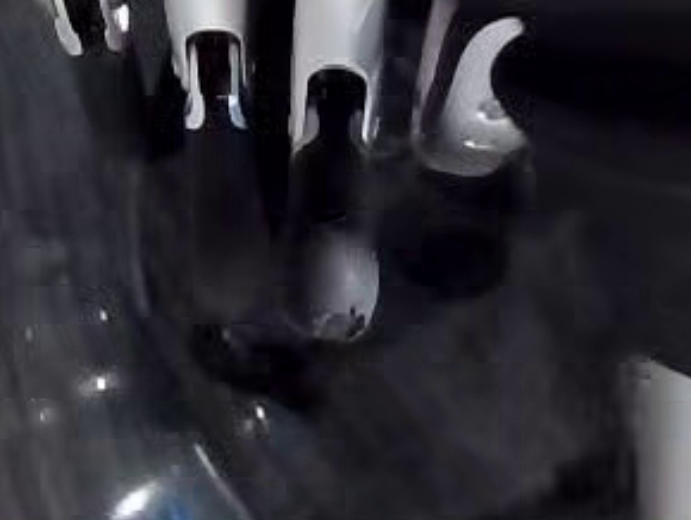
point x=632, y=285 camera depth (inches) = 3
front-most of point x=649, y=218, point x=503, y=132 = point x=649, y=218
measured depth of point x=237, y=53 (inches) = 4
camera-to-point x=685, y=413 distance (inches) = 3
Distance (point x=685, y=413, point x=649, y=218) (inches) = 1
